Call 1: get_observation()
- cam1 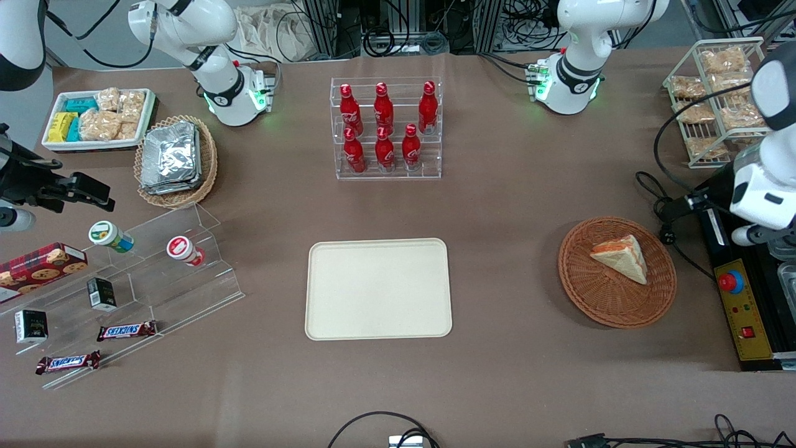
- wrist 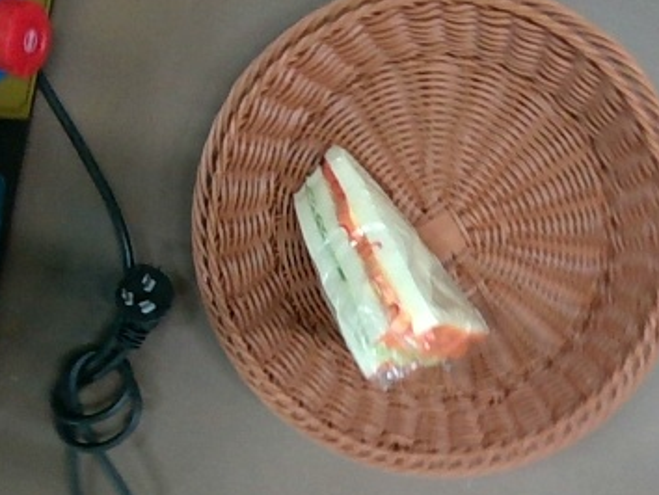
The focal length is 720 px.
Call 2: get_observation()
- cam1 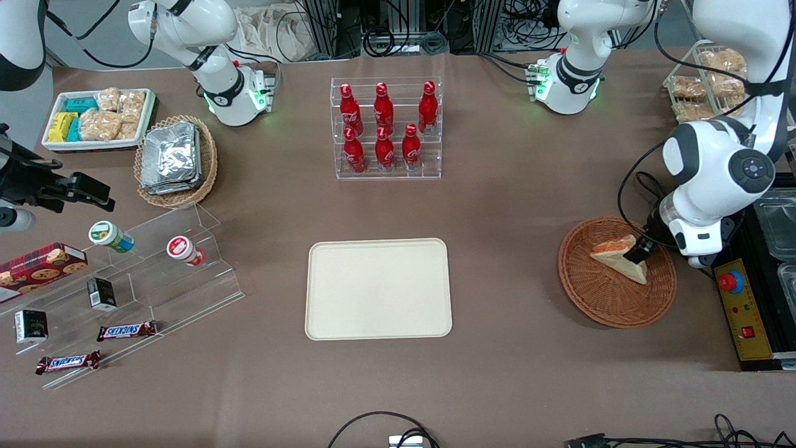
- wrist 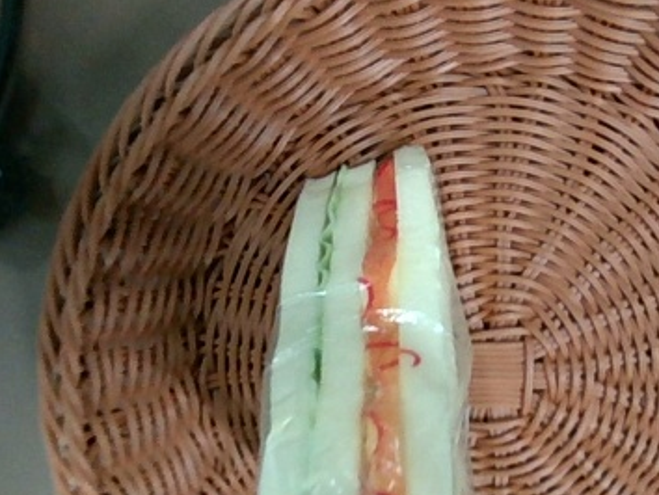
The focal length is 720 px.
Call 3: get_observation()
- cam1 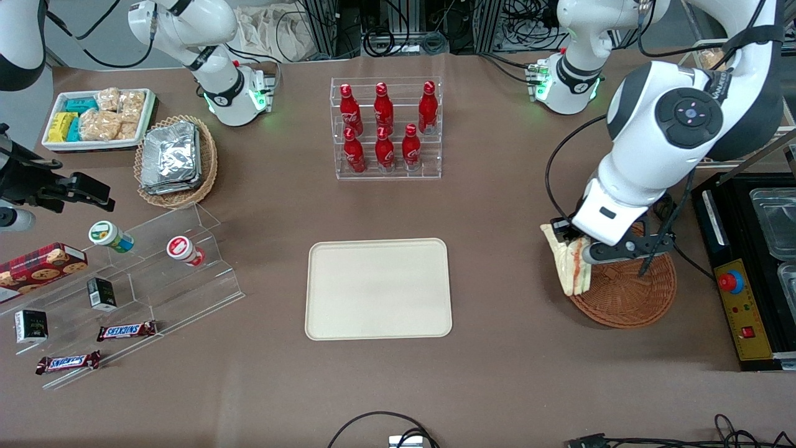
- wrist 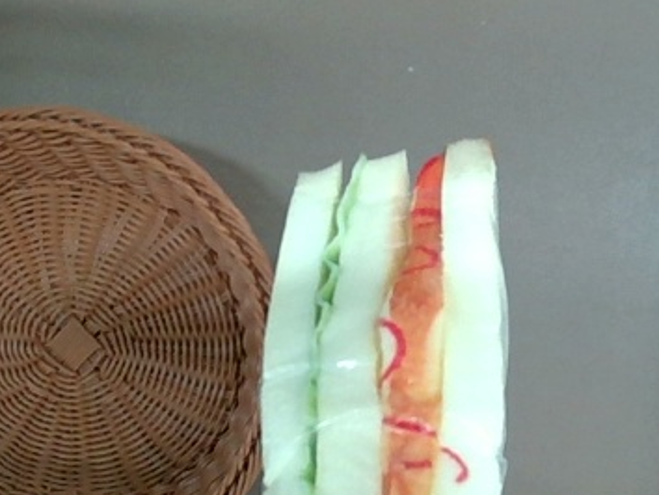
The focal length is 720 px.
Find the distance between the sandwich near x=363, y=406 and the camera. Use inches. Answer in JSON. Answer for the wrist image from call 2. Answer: {"value_in": 7.2}
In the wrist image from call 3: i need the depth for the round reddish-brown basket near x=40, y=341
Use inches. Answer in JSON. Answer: {"value_in": 19.6}
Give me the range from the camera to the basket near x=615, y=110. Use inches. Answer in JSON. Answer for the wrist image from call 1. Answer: {"value_in": 16.0}
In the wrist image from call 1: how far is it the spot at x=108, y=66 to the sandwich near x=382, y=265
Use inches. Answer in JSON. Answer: {"value_in": 9.3}
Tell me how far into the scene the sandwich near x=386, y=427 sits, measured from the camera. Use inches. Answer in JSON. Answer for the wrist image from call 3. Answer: {"value_in": 4.8}
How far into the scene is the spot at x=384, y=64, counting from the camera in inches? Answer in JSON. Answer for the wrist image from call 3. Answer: {"value_in": 19.0}
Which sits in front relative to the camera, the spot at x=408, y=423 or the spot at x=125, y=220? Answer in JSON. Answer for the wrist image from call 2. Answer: {"value": "spot at x=408, y=423"}
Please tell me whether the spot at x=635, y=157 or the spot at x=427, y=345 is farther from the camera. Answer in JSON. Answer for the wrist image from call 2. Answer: {"value": "spot at x=635, y=157"}
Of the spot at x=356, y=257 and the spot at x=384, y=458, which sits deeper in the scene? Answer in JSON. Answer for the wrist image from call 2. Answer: {"value": "spot at x=356, y=257"}
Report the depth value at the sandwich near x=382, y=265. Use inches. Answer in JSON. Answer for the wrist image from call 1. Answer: {"value_in": 15.0}
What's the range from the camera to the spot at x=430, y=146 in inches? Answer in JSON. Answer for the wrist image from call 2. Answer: {"value_in": 10.3}
